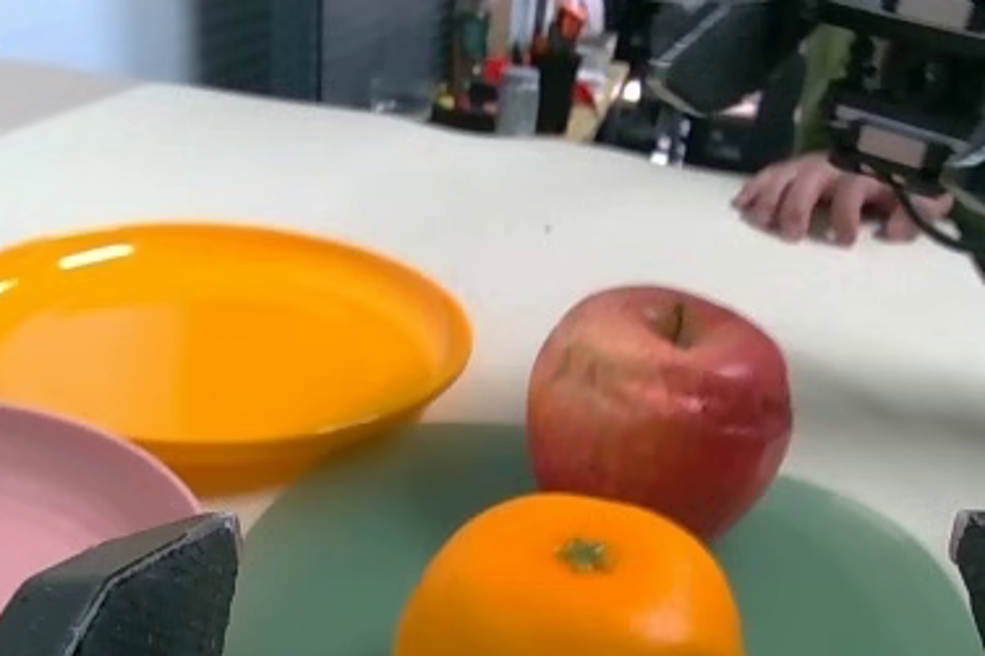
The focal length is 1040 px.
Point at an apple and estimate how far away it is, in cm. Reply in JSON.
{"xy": [657, 395], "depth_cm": 27.7}
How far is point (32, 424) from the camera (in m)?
0.296
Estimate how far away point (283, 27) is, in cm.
115.1
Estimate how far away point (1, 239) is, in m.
0.479
